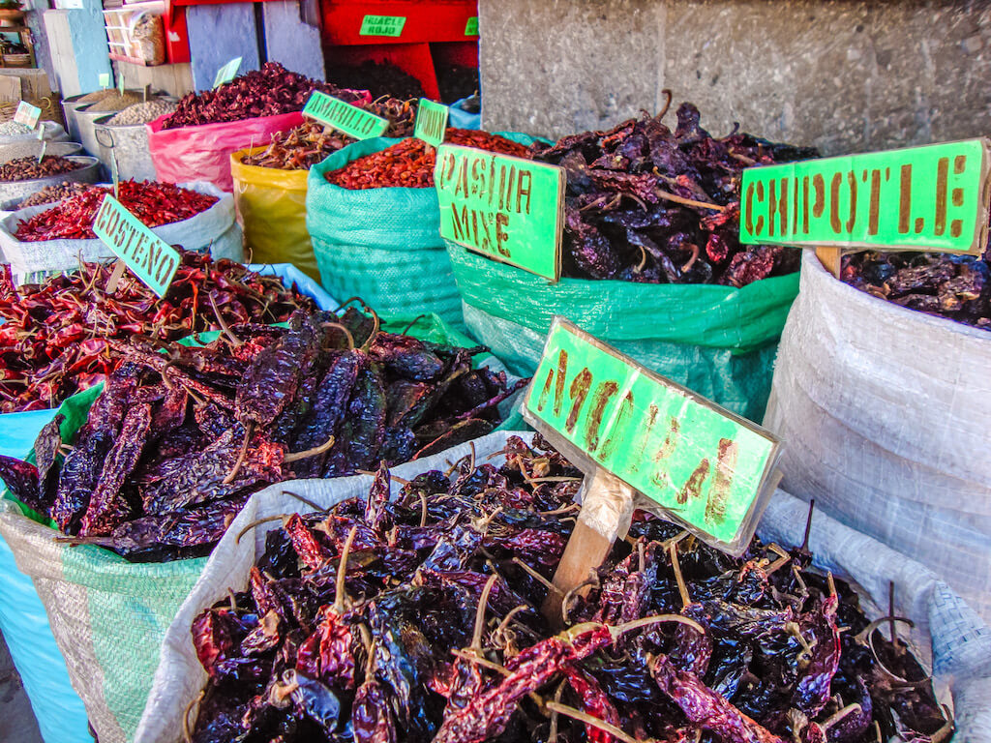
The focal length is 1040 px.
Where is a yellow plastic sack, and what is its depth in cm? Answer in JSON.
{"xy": [273, 214], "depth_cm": 221.8}
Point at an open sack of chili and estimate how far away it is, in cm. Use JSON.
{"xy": [664, 203], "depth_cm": 152.9}
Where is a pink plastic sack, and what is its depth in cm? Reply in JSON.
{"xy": [210, 147], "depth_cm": 246.9}
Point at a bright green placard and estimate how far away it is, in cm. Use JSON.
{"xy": [652, 433], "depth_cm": 101.4}
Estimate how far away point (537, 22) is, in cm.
212.5
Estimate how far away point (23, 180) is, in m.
2.953
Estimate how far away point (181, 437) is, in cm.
137.9
